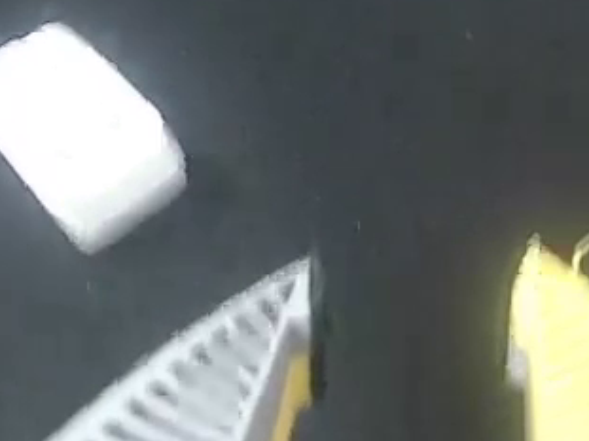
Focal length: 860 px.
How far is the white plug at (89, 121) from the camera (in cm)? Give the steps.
Physical size: about 3.3 cm
Edges: (20, 177), (132, 87)
Size in the image = sqrt((132 - 20)^2 + (177 - 87)^2) = 144 px
Distance from the camera = focal length * physical size / size in the image = 860 * 3.3 / 144 = 19.7 cm
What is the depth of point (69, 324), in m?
0.196
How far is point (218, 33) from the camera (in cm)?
24.5
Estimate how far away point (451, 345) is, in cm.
19.0
